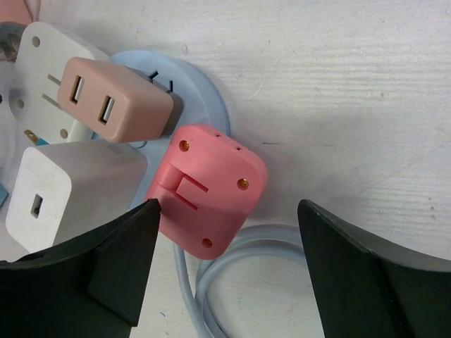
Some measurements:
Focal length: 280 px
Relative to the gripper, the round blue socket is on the left.
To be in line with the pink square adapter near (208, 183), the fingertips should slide 10 mm to the left.
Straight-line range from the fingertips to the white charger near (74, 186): 74 mm.
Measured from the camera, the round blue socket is 152 mm away.
